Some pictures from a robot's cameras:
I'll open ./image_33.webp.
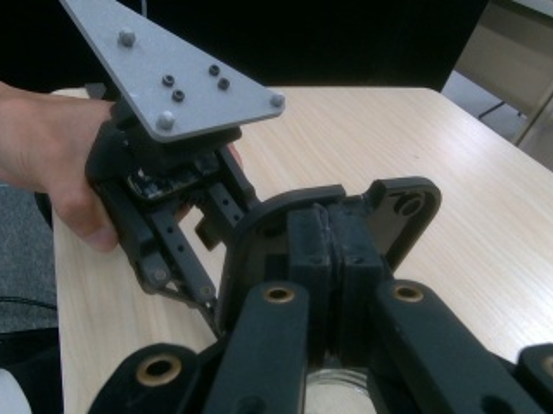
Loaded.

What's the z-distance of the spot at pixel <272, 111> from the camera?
17.2 cm
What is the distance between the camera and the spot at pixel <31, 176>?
18.8 cm
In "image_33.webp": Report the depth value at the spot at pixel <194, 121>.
15.2 cm
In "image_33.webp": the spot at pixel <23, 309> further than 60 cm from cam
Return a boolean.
true
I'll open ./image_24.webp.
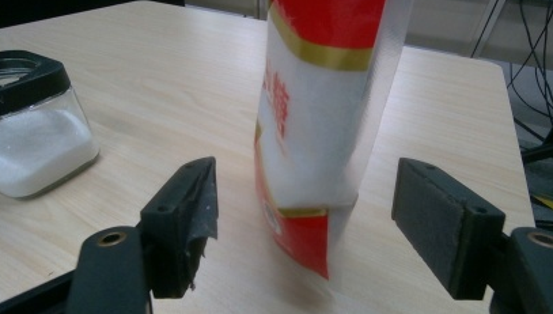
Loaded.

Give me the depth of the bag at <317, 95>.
10.0 cm
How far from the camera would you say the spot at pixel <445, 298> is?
17.1 cm
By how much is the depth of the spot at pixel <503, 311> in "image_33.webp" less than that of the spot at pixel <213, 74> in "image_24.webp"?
10.3 cm
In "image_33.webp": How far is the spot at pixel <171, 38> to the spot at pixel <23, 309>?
99.0 cm
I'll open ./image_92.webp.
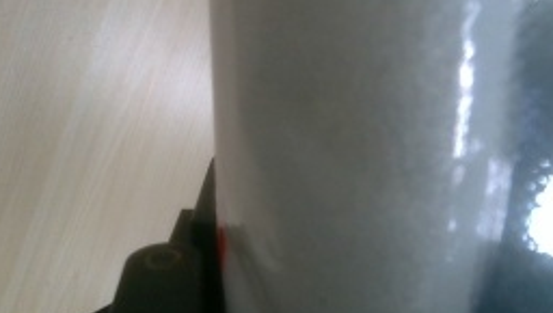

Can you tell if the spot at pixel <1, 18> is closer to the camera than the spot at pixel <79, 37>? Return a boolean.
true
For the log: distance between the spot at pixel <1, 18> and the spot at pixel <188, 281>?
18.3 cm
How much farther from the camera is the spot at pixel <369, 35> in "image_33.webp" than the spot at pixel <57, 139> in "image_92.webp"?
78.4 cm
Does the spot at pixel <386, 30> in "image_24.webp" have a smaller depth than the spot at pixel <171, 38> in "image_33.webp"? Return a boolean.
true
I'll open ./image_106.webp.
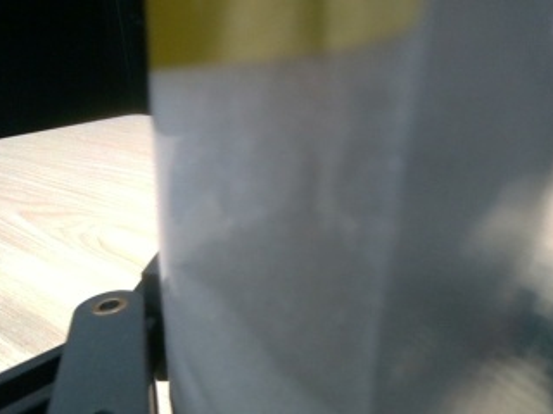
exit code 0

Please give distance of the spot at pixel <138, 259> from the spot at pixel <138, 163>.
22.0 cm
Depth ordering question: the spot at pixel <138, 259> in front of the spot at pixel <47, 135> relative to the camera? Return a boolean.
true
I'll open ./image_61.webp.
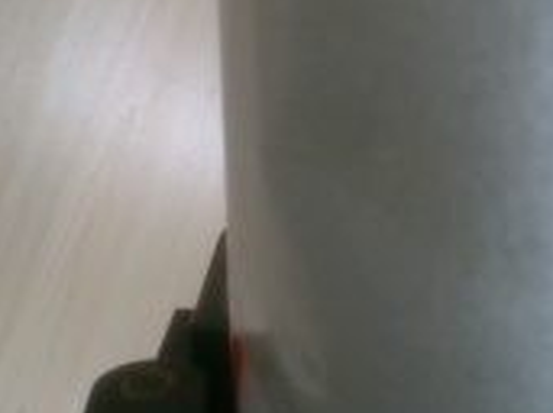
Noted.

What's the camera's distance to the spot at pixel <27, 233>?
29.2 cm
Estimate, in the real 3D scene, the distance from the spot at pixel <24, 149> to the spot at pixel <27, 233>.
3.8 cm
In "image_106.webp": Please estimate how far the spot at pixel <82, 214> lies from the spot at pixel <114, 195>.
4.3 cm
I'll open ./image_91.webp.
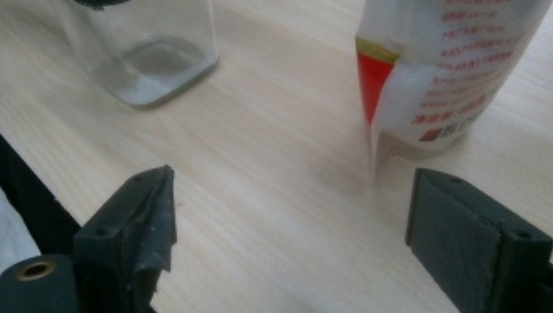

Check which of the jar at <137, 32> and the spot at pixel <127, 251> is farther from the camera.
the jar at <137, 32>
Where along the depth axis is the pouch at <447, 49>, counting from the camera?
13.1 cm
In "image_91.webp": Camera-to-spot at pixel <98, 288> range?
6.3 cm
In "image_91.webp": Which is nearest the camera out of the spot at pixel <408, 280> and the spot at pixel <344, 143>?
the spot at pixel <408, 280>
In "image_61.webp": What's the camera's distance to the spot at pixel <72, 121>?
29.6 cm
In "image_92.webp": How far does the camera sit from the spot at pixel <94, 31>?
25.8 cm
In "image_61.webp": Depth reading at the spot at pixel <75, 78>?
28.9 cm
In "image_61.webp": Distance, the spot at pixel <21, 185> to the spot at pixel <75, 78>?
4.8 cm
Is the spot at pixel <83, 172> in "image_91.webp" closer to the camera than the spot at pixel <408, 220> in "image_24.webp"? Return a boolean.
false
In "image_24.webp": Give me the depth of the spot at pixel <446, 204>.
7.6 cm
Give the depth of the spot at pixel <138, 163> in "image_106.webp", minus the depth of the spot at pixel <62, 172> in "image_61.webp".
14.9 cm
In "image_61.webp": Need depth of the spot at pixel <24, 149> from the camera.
27.4 cm
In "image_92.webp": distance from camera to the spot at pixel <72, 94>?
26.0 cm
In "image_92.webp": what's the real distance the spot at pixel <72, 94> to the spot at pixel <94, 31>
3.7 cm
